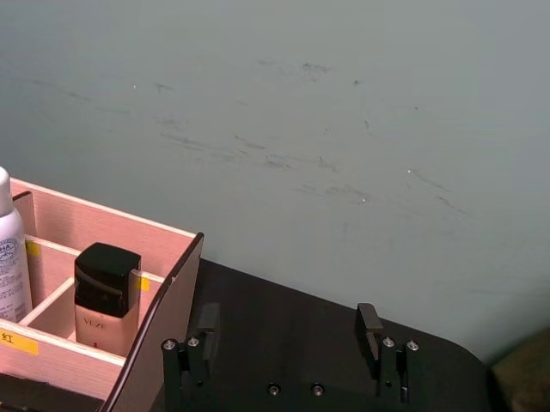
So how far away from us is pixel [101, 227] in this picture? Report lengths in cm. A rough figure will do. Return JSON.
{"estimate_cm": 31}
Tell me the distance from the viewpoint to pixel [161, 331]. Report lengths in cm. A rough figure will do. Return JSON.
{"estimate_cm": 26}
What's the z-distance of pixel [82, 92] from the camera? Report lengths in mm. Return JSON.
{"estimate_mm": 437}
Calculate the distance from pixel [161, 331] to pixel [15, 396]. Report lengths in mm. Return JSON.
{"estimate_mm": 96}
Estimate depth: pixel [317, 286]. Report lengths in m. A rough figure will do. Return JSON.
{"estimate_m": 0.49}
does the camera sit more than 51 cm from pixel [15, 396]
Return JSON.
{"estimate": false}
